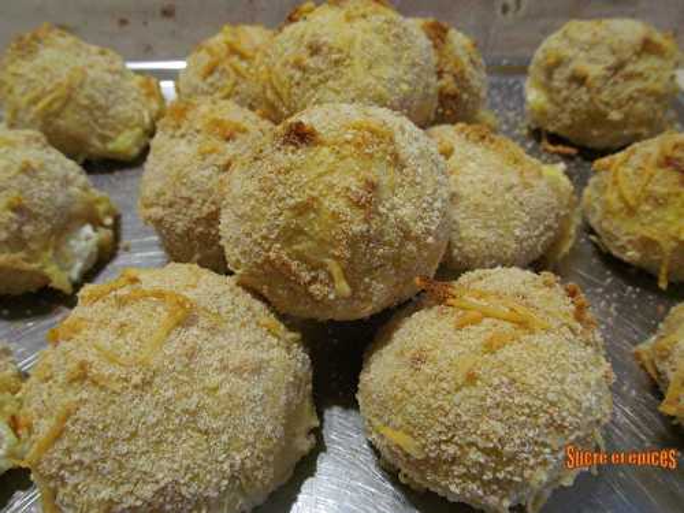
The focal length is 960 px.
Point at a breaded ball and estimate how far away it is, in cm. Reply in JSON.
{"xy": [335, 211], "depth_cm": 23.0}
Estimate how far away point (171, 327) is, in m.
0.228
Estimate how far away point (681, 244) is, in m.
0.299
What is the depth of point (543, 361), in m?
0.226
